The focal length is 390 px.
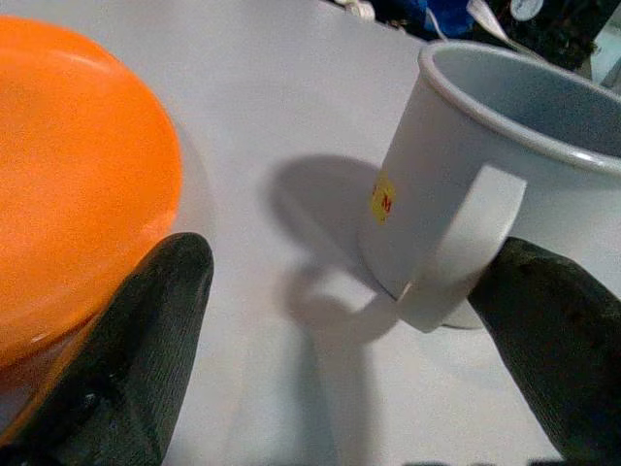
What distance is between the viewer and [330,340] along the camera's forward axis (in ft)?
0.42

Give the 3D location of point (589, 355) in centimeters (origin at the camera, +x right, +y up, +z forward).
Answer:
(4.5, -2.1, 6.4)

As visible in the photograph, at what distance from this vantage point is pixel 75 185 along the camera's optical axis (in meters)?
0.14

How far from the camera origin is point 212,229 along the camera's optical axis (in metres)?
0.15

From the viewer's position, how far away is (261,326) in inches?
4.99

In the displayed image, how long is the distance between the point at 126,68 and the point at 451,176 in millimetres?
181

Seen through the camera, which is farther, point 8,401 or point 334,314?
point 334,314

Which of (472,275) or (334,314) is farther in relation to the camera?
(334,314)

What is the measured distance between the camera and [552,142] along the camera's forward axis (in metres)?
0.09

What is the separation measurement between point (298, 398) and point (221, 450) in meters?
0.03

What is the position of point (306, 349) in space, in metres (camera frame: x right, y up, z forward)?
(-0.002, -0.038, 0.125)

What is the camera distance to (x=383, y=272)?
0.480 feet

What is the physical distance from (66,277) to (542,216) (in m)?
0.13

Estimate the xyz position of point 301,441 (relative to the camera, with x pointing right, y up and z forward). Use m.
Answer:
(-0.003, -0.057, 0.105)

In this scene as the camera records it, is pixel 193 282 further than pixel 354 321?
No

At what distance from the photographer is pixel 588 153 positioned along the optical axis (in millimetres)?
88

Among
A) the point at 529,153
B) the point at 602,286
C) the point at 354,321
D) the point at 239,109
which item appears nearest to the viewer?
the point at 602,286

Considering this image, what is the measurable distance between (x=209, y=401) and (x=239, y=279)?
4.3cm

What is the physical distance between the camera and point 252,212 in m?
0.16

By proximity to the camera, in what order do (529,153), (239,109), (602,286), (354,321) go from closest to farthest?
(602,286)
(529,153)
(354,321)
(239,109)

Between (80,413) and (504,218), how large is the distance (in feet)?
0.29

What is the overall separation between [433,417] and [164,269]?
0.297ft

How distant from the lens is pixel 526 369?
8.0 cm
